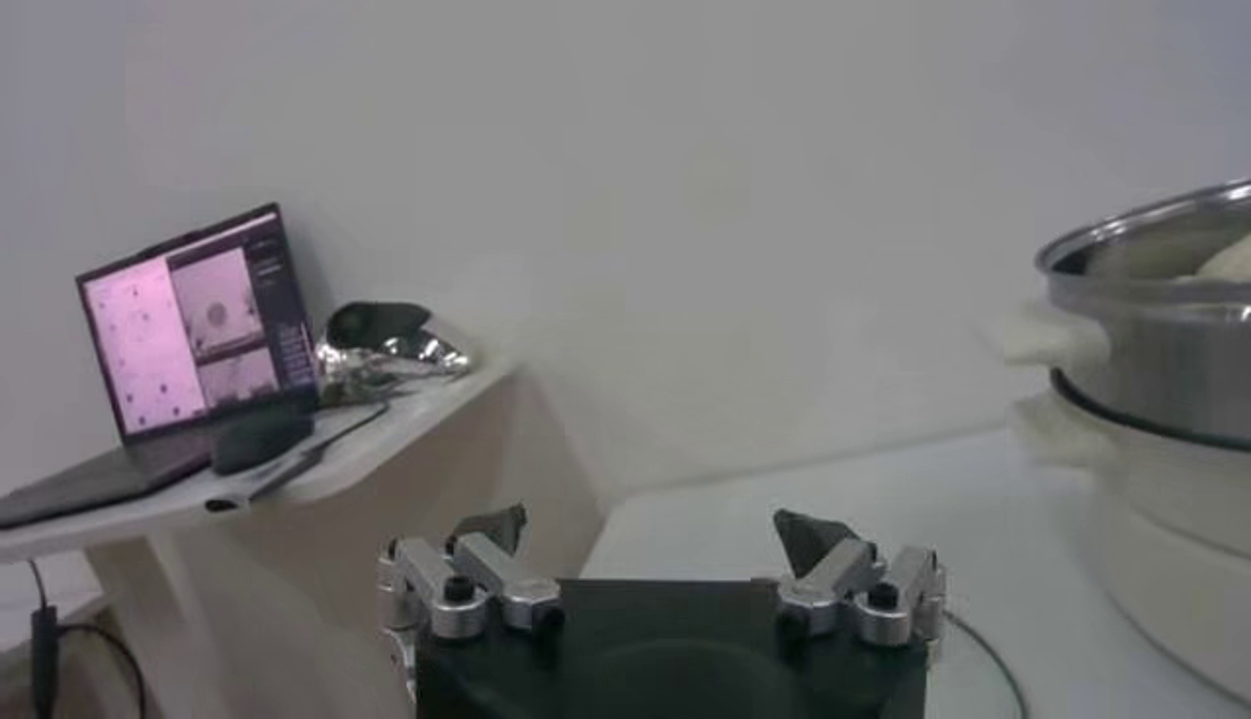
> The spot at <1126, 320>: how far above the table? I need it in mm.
207 millimeters
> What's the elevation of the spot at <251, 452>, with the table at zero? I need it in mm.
225 millimeters
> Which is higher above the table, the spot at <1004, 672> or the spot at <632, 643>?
the spot at <632, 643>
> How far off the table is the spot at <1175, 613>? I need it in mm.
47 millimeters
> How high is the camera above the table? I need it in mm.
312 millimeters
